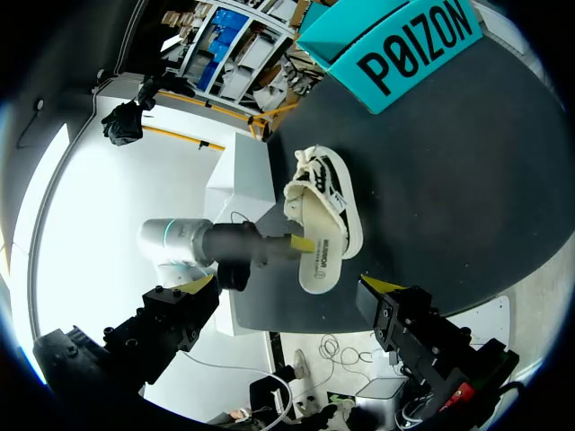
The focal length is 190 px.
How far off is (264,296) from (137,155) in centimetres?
185.7

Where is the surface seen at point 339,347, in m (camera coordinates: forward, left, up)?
(1.070, -0.361, -0.963)

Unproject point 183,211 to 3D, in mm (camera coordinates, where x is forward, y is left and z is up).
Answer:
(1569, 970, 17)

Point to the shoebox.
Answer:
(404, 46)

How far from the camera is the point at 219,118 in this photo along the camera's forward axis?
2043 millimetres

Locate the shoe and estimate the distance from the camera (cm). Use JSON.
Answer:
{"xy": [323, 216], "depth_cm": 31.8}

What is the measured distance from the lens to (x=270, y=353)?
1.469 meters

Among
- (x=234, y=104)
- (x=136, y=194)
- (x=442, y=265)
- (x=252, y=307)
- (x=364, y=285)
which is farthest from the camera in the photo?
(x=234, y=104)

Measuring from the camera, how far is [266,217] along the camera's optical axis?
618 mm

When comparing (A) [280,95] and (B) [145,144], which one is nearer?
(B) [145,144]

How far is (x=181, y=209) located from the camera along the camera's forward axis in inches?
61.46

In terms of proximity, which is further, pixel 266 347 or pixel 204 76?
pixel 204 76

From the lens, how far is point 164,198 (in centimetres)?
148.9

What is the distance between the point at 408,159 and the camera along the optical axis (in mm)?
271

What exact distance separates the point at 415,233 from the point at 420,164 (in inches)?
4.49

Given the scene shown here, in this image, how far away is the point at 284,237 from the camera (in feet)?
1.006

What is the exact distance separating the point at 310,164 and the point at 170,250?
32.2 centimetres

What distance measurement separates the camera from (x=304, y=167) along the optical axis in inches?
14.41

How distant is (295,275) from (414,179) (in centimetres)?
34.7
